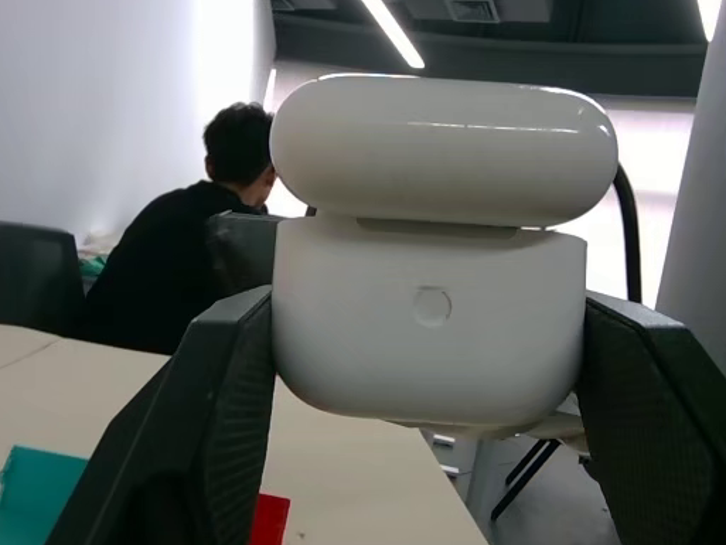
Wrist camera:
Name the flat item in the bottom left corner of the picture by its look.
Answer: It is a flat teal object lying on the table.
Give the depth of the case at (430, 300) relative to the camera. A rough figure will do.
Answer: 88mm.
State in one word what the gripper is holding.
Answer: Case
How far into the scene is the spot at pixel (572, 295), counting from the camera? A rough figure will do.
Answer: 87mm.
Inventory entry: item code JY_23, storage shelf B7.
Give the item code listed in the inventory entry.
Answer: The item code is JY_23.
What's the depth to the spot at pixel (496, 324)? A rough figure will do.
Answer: 86mm.
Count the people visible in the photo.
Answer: There is one person visible.
